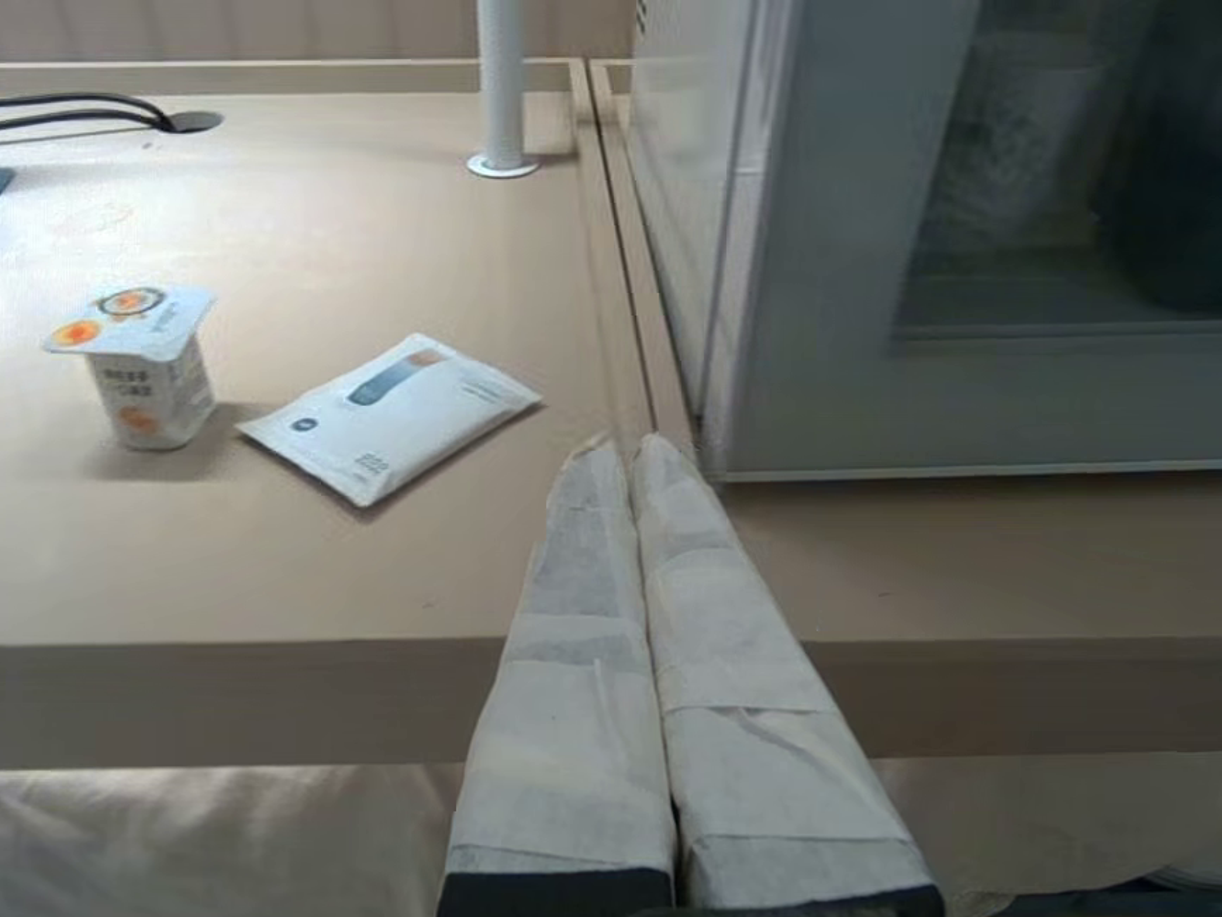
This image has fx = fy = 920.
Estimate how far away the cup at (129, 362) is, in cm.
44.6
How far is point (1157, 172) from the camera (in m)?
0.450
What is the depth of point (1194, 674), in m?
0.386
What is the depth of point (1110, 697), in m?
0.397
